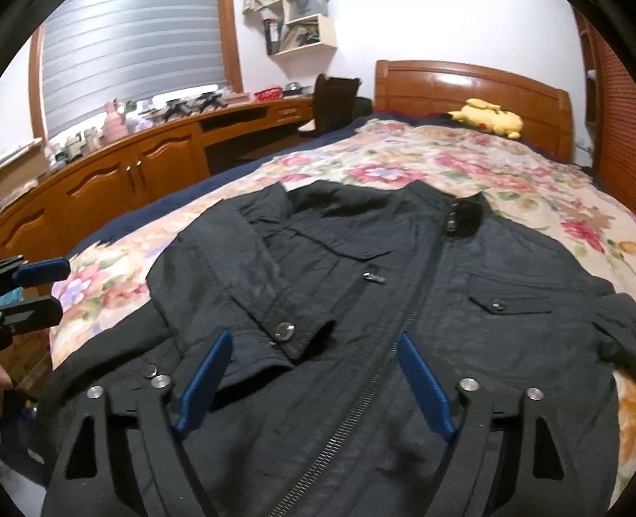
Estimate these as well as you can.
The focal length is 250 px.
### how much further is pixel <400, 65> than the long brown wooden desk @ <157, 155> from the cam
(in millimetres)
~449 mm

### how much further is pixel <371, 189> than pixel <110, 373> from the cam
(in millimetres)
~243 mm

### how much further is pixel <408, 62> than pixel <125, 225> from the cam
(in millimetres)
~838 mm

### how much further is pixel <444, 91> than pixel <320, 391> from the cam
(in millimetres)
~1111 mm

### what's the real distance pixel <444, 91> to the long brown wooden desk @ <157, 155>
(in millimetres)
~1746 mm

